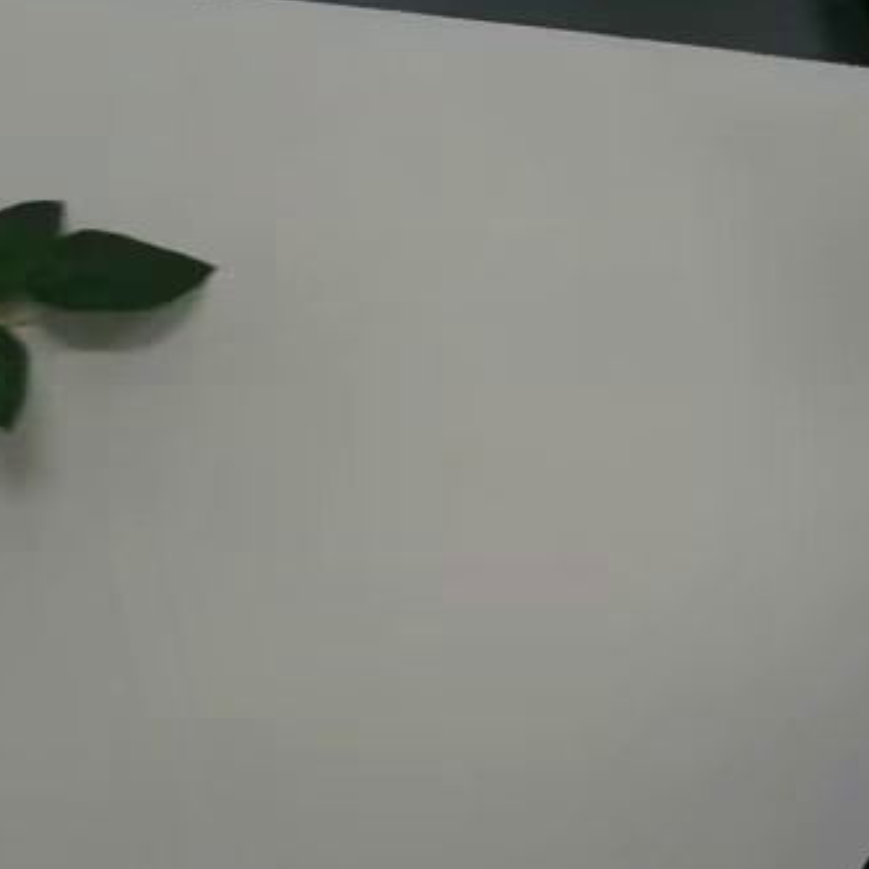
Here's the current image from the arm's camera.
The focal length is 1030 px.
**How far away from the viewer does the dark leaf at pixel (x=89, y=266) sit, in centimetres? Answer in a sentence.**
The dark leaf at pixel (x=89, y=266) is at a depth of 38.3 centimetres.

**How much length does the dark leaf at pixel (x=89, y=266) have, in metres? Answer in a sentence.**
The length of the dark leaf at pixel (x=89, y=266) is about 0.070 metres.

